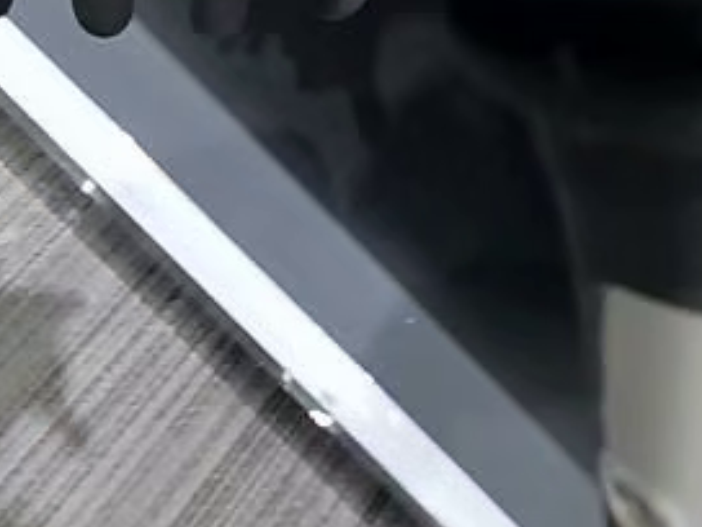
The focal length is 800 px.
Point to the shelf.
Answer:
(401, 288)

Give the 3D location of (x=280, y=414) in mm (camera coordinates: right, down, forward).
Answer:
(-61, 125, 682)

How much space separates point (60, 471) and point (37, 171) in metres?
0.235

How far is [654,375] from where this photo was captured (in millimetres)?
90

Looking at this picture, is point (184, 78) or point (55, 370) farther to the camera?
point (55, 370)

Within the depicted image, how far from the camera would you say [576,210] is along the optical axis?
0.080 m

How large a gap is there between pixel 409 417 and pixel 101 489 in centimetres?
24.1

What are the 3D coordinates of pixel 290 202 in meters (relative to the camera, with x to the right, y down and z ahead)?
(-0.042, -0.042, 0.548)

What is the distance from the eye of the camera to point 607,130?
0.218 ft

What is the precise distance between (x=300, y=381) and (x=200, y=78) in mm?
214

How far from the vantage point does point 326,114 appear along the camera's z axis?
57.5cm

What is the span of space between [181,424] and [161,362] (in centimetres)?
5.2

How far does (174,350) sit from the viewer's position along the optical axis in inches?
25.52

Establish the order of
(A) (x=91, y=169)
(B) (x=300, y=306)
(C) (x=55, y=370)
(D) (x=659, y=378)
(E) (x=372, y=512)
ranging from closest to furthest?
1. (D) (x=659, y=378)
2. (A) (x=91, y=169)
3. (B) (x=300, y=306)
4. (C) (x=55, y=370)
5. (E) (x=372, y=512)

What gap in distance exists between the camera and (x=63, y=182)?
62.5 centimetres

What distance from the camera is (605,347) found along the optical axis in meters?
0.095

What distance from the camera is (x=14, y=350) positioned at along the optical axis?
589 millimetres

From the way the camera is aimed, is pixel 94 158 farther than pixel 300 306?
No
